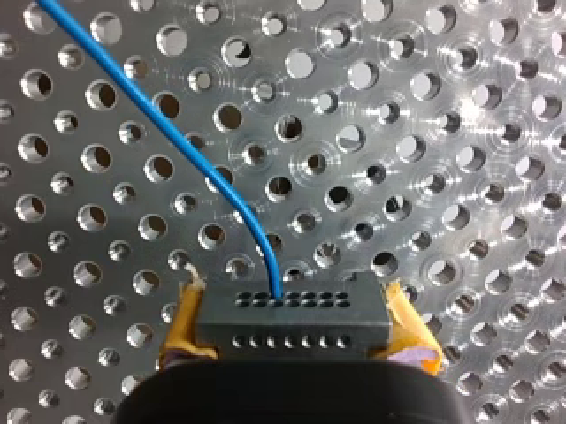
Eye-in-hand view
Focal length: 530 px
Need depth of pixel (27,48) from the camera. Measure in inches. Format: JSON
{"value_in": 6.5}
How far would I have to move to get from pixel (444,36) to pixel (435,211) in a straight line, in inches? Format: JSON
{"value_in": 2.2}
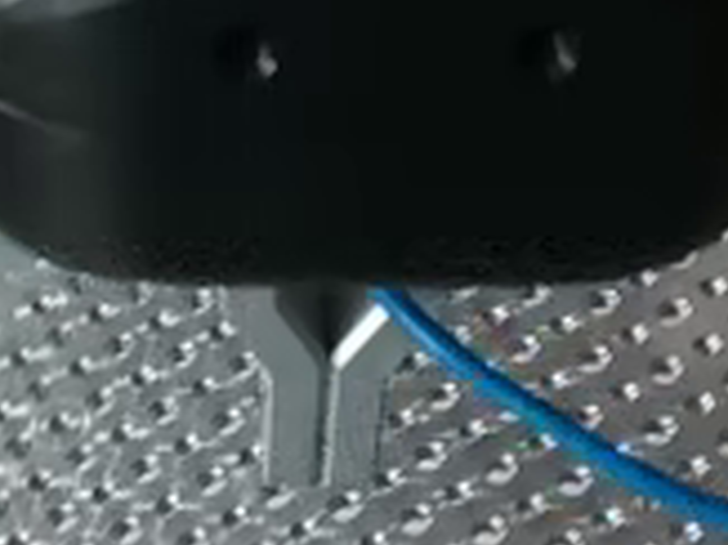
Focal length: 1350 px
Need depth of pixel (305,542) from the camera. Measure in inches. Format: JSON
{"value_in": 14.7}
How far would I have to move to get from pixel (15,426) to pixel (109,444) in a straight line, in inches? Format: JSON
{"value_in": 1.2}
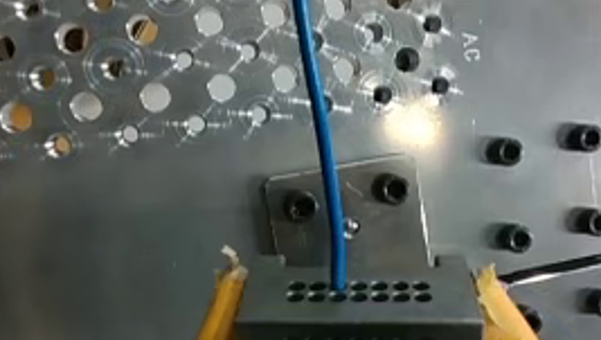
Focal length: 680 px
Need depth of pixel (507,273) from the camera. Measure in inches. Format: JSON
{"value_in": 9.1}
How far would I have to move to get from pixel (338,165) to pixel (534,260) in a straight line, in inches? Format: JSON
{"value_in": 3.1}
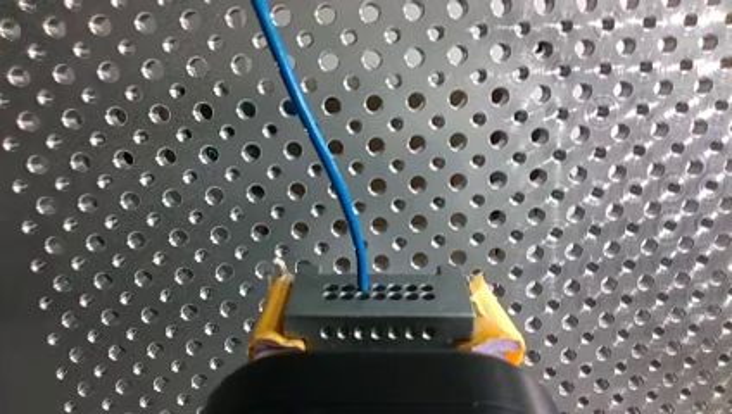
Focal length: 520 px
Need depth of pixel (377,199) from the camera. Measure in inches. Format: JSON
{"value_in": 10.2}
How far would I have to move to get from pixel (228,180) to pixel (71,287) in a straight line, in inches? Format: JSON
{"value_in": 3.9}
